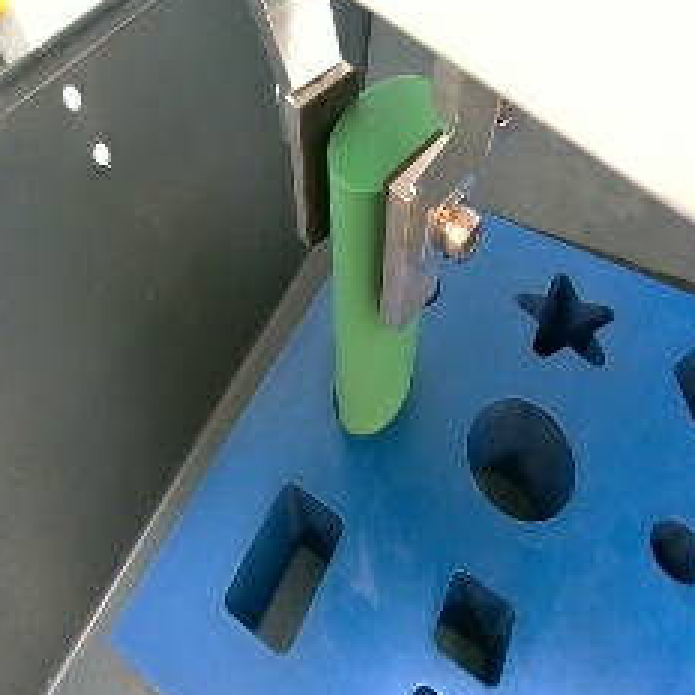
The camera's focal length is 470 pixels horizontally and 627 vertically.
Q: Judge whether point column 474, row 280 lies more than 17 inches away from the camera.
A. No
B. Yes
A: A. No
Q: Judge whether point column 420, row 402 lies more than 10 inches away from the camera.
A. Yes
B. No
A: B. No
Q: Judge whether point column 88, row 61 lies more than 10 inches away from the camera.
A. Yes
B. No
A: B. No
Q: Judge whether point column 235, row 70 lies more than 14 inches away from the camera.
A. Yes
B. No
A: B. No
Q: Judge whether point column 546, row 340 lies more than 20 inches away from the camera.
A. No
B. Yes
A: A. No
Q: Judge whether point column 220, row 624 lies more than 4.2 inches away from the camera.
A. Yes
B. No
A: A. Yes
